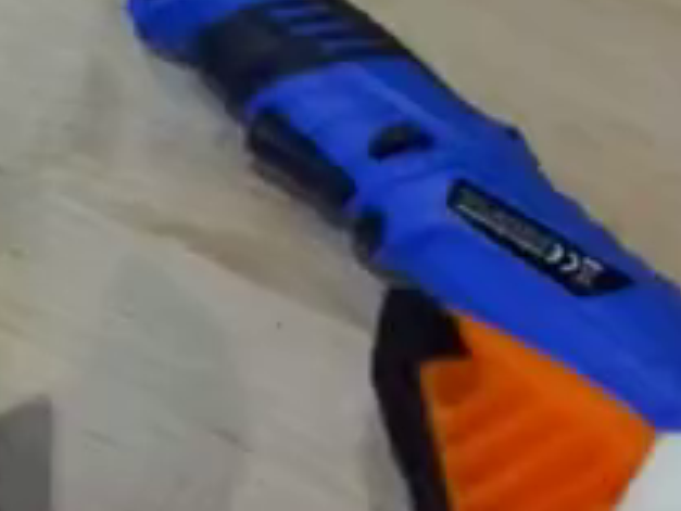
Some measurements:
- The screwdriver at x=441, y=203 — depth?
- 0.326 meters or so.
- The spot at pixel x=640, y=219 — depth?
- 0.380 meters or so.
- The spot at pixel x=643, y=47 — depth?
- 0.397 meters or so.
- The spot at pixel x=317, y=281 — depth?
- 0.358 meters or so.
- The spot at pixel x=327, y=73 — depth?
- 0.335 meters or so.
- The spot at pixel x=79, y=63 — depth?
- 0.364 meters or so.
